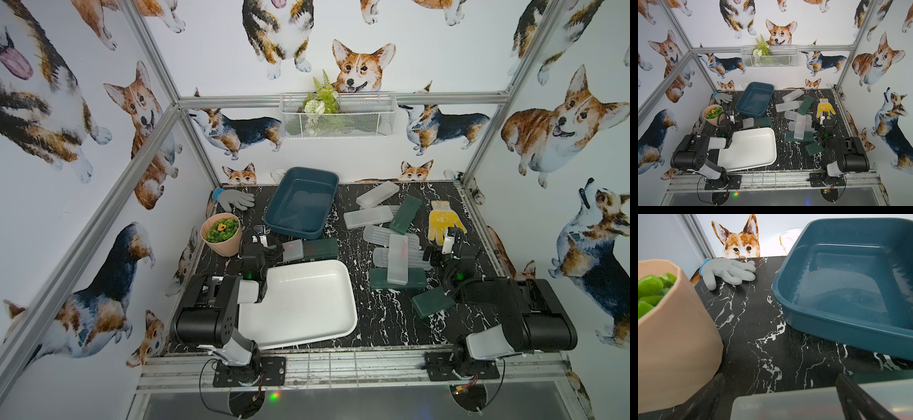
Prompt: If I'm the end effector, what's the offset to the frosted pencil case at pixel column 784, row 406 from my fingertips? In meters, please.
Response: Right by 0.003 m, down by 0.038 m and back by 0.000 m

